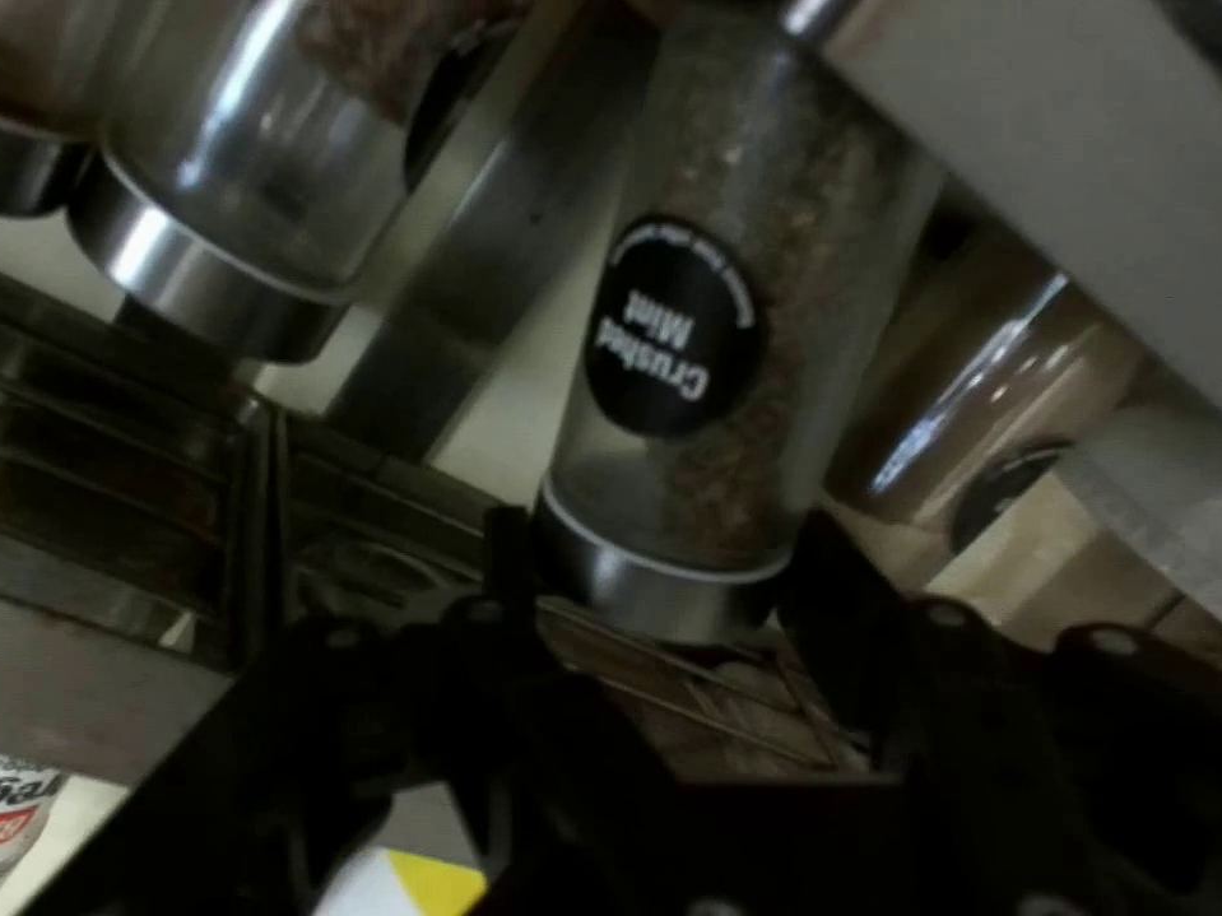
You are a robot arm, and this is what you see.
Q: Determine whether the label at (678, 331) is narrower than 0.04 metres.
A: yes
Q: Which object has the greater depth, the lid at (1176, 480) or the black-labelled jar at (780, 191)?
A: That would be the lid.
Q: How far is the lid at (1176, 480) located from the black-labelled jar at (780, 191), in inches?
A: Straight line: 4.7 inches.
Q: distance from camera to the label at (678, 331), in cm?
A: I'd say 12.7 centimetres.
